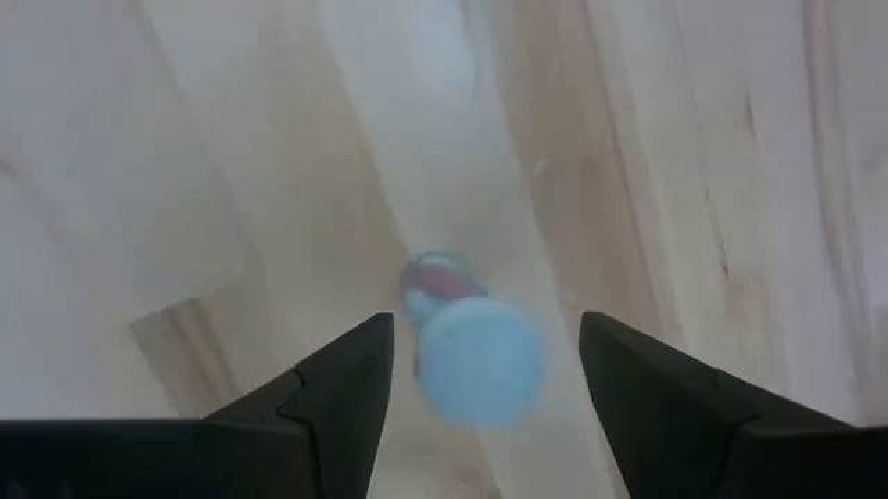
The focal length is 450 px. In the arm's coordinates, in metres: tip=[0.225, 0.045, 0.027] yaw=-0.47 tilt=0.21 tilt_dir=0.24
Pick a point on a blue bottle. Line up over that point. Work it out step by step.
Blue bottle: at (472, 352)
Spot straight below the gripper: (490, 328)
Gap right in the image ≈ -0.005 m
Gap up in the image ≈ -0.005 m
Image right, in the arm's axes = (cos(yaw), sin(yaw)) = (cos(-0.47), sin(-0.47)) = (0.892, -0.453)
Image up, in the arm's axes = (-sin(yaw), cos(yaw)) = (0.453, 0.892)
Move = gap right × image right + gap up × image up = -0.005 × (0.892, -0.453) + (-0.005) × (0.453, 0.892) = (-0.007, -0.002) m
New position = tip + move = (0.225, 0.045) + (-0.007, -0.002) = (0.218, 0.043) m
Distance to move = √((-0.007)² + (-0.002)²) = 0.007 m
Lined up already (within 0.02 m)? 0.007 < 0.02, so yes
